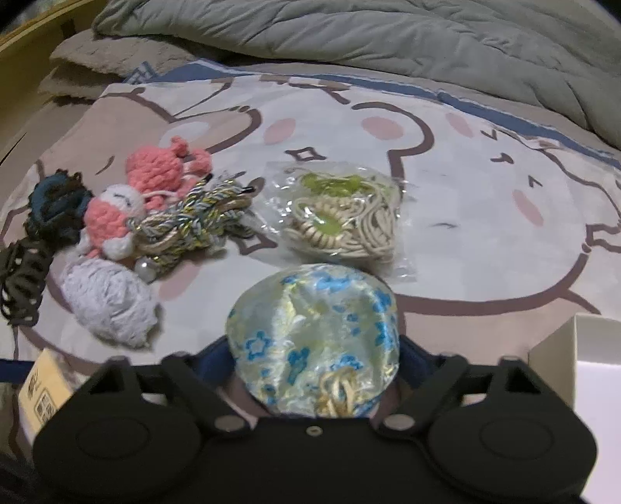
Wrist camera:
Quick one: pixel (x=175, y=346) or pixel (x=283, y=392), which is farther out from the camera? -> Pixel (x=175, y=346)
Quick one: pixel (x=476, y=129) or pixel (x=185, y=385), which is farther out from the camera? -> Pixel (x=476, y=129)
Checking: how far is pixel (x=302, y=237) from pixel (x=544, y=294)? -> 186 millimetres
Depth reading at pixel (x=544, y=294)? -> 169 millimetres
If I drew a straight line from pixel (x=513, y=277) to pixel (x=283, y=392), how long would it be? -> 180 millimetres
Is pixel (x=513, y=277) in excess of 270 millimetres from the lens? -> No
